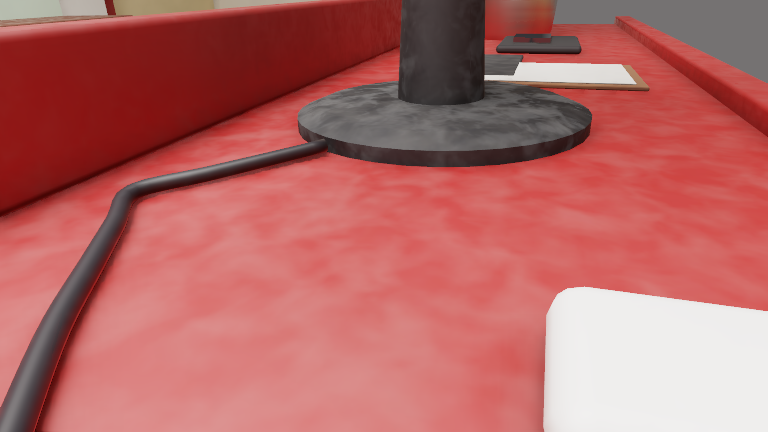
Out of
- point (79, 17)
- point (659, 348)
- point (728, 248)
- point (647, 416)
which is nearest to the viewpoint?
point (647, 416)

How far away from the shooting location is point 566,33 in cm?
183.3

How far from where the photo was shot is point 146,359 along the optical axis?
265 mm

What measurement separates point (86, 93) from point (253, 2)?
4.092 m

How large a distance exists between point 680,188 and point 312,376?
0.390 metres

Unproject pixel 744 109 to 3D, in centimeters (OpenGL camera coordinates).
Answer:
(49.1, 14.5, -68.1)

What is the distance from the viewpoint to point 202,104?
67.3cm

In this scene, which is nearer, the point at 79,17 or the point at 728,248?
the point at 728,248

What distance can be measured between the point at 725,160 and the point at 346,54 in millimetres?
814

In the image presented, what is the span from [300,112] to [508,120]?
0.285 metres

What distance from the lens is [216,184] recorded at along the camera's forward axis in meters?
0.500

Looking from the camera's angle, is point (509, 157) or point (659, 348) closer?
point (659, 348)

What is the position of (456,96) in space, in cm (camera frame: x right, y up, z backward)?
(9.3, 15.3, -64.0)

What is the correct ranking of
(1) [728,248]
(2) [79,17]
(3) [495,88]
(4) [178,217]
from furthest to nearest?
1. (2) [79,17]
2. (3) [495,88]
3. (4) [178,217]
4. (1) [728,248]

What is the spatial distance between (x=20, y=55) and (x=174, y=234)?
8.49 inches

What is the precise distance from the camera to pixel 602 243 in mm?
370

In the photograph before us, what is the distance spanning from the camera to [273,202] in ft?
1.493

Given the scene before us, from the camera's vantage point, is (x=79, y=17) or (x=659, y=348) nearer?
(x=659, y=348)

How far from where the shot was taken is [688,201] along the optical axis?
0.436m

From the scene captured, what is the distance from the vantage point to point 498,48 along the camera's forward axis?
1.353 metres

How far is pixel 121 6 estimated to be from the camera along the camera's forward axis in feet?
11.017

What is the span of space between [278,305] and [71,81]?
0.348 m

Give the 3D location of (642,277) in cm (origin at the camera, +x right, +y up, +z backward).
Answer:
(16.9, -4.0, -32.7)
